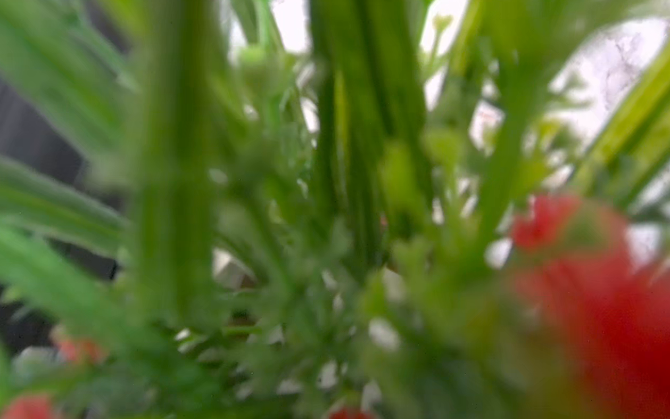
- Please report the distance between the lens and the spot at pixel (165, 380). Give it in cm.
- 10.0 centimeters
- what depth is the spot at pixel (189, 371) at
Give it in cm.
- 10.0 centimeters
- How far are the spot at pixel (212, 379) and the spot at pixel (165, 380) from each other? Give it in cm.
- 1.1 centimeters
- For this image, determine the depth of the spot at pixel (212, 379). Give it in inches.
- 3.9 inches
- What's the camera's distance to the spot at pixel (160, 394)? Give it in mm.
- 100 millimeters
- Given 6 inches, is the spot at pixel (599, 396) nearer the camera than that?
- yes
